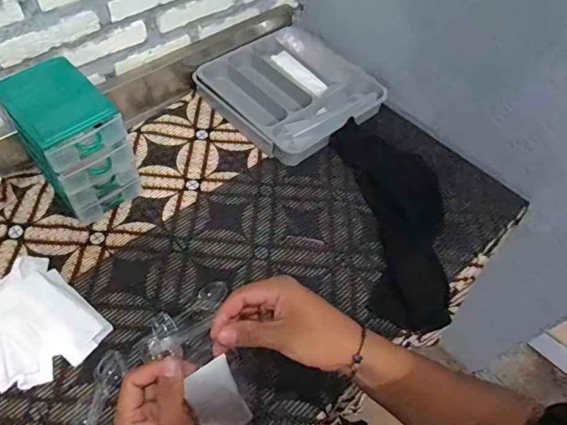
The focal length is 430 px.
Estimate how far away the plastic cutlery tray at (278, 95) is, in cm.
100.6
